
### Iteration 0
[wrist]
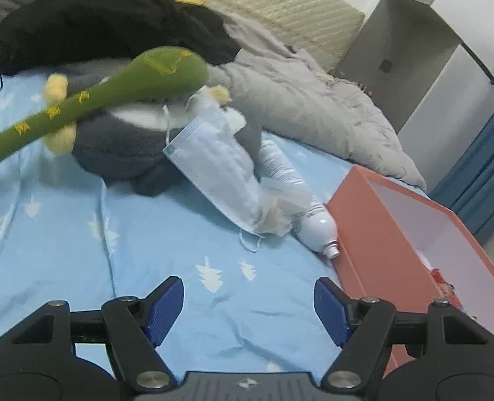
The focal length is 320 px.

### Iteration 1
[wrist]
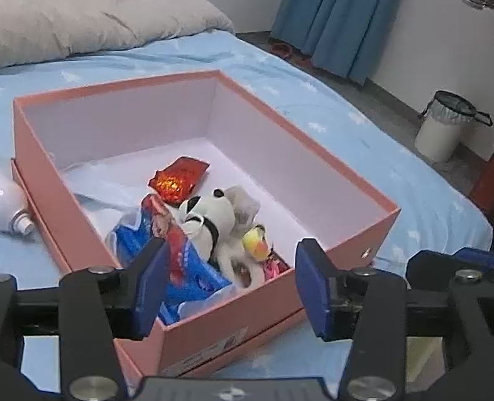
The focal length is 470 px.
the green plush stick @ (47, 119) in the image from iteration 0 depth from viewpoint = 10.6 in
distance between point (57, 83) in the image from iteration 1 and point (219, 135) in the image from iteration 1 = 11.3 in
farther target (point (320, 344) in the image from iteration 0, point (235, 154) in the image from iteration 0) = Point (235, 154) in the image from iteration 0
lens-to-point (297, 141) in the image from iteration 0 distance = 29.3 in
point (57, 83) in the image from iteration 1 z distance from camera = 28.0 in
